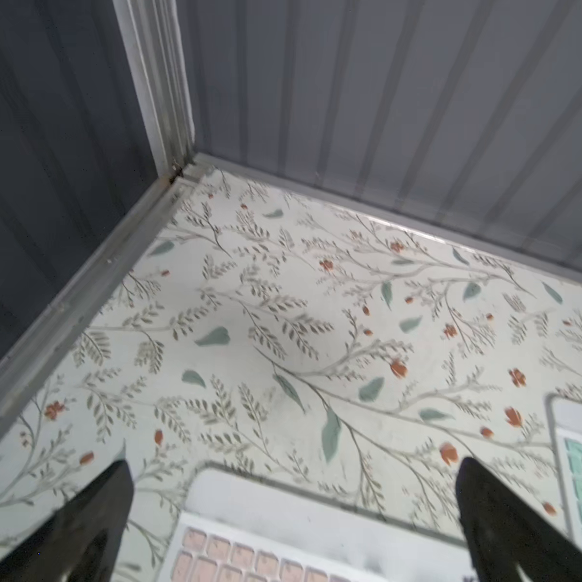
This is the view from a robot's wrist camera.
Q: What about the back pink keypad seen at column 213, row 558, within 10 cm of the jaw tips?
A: nope
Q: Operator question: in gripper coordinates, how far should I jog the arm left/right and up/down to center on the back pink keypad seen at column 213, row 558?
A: left: 5.2 cm, then down: 16.0 cm
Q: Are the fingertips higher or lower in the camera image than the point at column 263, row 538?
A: higher
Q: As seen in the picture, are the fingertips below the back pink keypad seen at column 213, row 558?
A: nope
